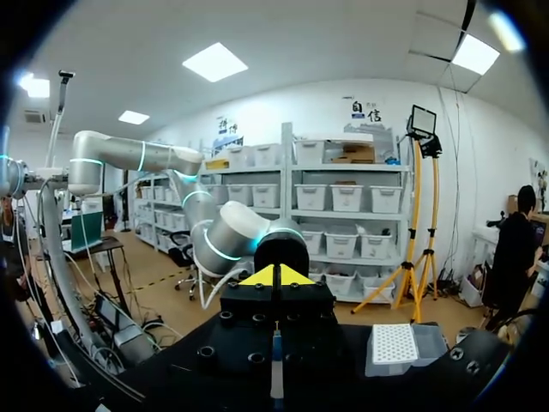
Is point (372, 71) nearer than 0.7 m to the camera or not? Reply YES or NO.
Answer: NO
Quick one: depth of point (424, 177)? Use metres. Leave out the unit.
Answer: 1.53
Checking: how far is point (424, 177) from point (283, 148)? Use metres. Leave out the unit.
Answer: 1.61
From the camera, how far is point (425, 200)? Use metres. Leave out the unit.
Answer: 1.53
What's the 3D distance point (392, 85) to point (425, 200)? Use metres. Leave out the unit.
Answer: 1.48
